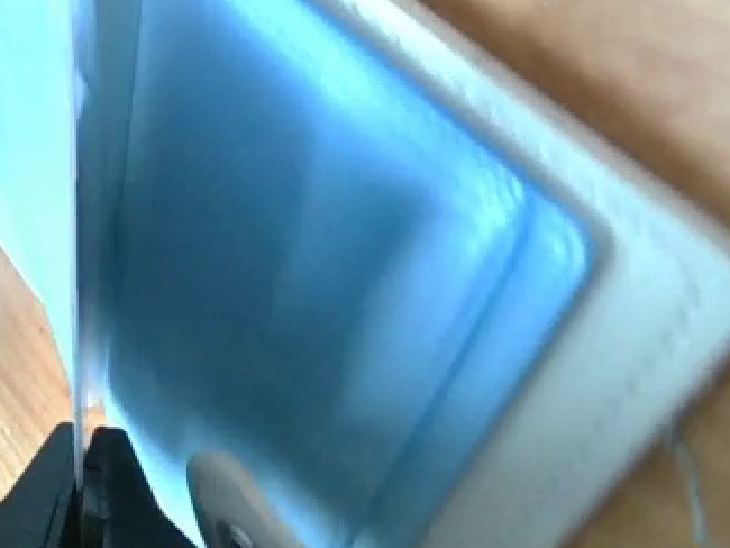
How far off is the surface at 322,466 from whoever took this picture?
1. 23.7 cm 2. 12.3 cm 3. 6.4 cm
2. 12.3 cm
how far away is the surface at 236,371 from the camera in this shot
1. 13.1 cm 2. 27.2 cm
1. 13.1 cm
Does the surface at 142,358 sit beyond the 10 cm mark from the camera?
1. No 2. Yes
2. Yes
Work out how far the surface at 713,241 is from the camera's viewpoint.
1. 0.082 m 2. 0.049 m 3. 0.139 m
1. 0.082 m
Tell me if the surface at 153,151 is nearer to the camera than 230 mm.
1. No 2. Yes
2. Yes
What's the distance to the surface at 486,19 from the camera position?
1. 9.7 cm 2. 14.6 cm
1. 9.7 cm
